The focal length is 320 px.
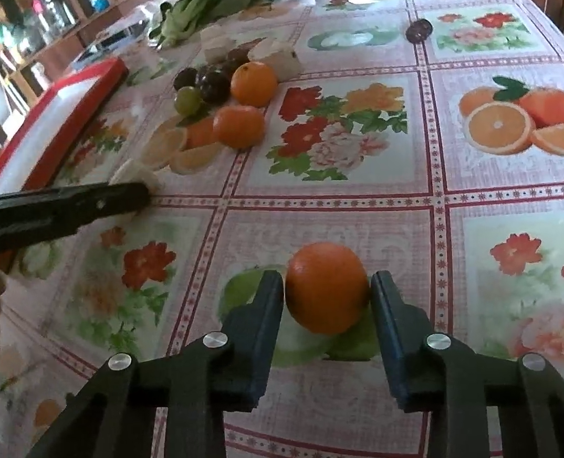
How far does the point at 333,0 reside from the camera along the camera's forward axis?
1.047ft

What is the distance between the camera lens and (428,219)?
14.3 centimetres

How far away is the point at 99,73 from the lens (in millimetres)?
369

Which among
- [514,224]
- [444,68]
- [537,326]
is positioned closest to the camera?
[537,326]

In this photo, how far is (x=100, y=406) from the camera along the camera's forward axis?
0.060 m

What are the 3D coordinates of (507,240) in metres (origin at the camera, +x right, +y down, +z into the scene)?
(0.101, 0.008, 0.120)

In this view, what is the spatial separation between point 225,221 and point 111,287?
0.087 metres

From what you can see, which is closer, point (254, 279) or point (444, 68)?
point (254, 279)

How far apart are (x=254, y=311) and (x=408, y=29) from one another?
253 millimetres

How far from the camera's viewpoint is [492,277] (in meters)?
0.116

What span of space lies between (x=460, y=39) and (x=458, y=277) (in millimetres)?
209

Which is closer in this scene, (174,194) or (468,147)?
(468,147)

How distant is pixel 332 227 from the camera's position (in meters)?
0.161

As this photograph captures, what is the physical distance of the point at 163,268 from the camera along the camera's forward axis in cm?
18.0

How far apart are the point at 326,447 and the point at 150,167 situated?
0.220 metres

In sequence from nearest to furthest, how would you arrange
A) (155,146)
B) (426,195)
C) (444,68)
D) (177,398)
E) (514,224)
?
(177,398), (514,224), (426,195), (444,68), (155,146)

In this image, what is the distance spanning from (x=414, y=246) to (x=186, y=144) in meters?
0.181

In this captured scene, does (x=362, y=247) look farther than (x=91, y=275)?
No

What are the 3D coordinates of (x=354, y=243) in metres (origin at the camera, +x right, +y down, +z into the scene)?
(0.035, 0.007, 0.153)

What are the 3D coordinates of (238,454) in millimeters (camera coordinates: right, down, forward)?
(-22, 98, 114)

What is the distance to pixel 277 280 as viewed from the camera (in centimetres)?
11.2

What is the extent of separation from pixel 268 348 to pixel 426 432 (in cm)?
7.3

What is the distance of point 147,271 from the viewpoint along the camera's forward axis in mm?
183
